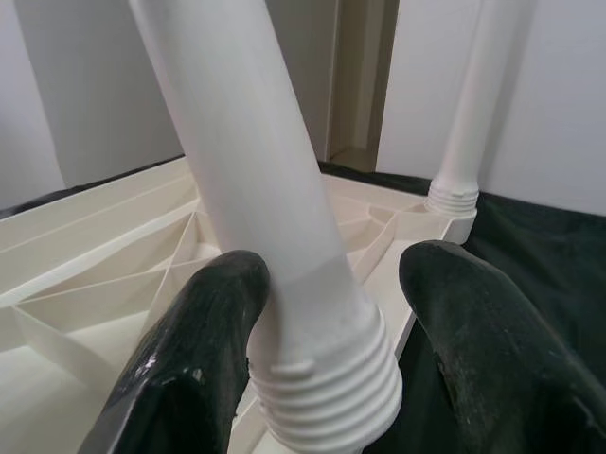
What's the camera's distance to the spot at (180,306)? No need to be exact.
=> Around 7 cm.
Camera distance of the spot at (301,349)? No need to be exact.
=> I'd say 10 cm.
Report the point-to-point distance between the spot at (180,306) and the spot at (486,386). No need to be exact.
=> Approximately 5 cm.
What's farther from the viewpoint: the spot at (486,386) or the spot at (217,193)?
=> The spot at (217,193) is more distant.
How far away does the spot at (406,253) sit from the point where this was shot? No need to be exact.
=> Estimated at 10 cm.
